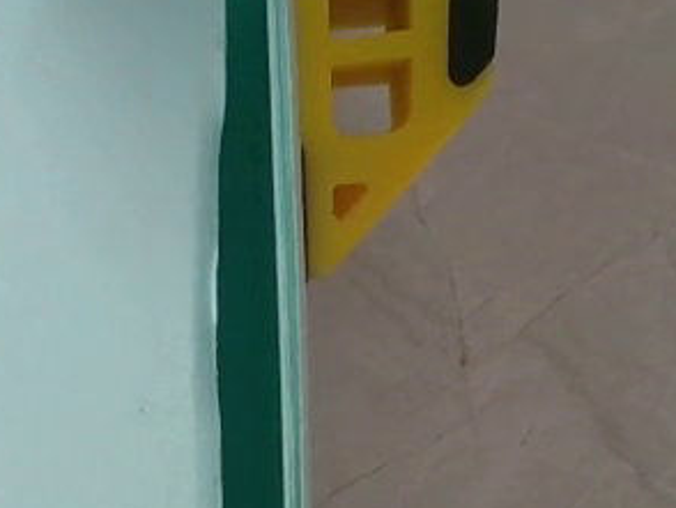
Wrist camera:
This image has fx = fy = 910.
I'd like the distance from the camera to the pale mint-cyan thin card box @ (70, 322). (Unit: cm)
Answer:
10.8
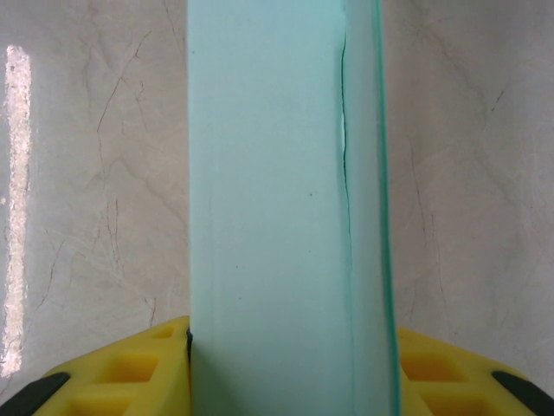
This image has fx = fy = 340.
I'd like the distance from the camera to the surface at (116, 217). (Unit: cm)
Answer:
17.0
